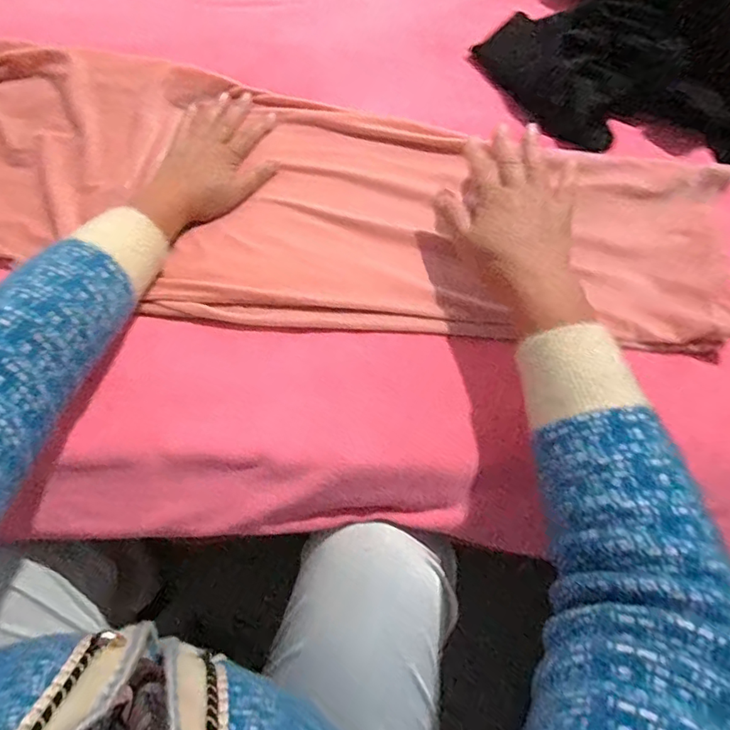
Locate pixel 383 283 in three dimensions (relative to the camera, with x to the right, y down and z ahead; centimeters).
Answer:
(1.4, -8.2, 48.8)

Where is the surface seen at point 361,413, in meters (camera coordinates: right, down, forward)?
(-0.008, 0.040, 0.450)

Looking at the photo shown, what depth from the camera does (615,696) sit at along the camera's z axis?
27.9 cm

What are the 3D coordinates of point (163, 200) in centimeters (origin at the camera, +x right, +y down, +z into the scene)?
(-19.4, -15.8, 43.3)

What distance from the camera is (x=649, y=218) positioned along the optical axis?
0.536 meters

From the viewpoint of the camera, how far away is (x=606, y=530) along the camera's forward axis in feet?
1.119

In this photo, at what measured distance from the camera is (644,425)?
0.363 m

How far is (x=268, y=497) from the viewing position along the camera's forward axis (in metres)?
0.439

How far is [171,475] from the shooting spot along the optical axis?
1.365ft

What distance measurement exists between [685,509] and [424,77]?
49.1 cm

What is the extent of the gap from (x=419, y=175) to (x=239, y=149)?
199 mm

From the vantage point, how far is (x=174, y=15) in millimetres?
531

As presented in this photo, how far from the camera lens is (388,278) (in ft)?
1.601

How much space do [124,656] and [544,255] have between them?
0.396 metres

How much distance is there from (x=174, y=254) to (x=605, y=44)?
490 millimetres

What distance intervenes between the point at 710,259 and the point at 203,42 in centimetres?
59.1

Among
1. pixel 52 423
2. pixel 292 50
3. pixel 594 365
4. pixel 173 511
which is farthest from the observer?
pixel 292 50

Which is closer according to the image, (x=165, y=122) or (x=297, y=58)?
(x=165, y=122)

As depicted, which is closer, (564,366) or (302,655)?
(564,366)

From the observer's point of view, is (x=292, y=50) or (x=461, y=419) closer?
(x=461, y=419)

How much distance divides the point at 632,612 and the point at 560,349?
0.528ft

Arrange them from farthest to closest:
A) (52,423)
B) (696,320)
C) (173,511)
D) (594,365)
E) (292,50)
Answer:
1. (292,50)
2. (696,320)
3. (173,511)
4. (594,365)
5. (52,423)

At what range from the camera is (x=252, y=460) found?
43.1 centimetres
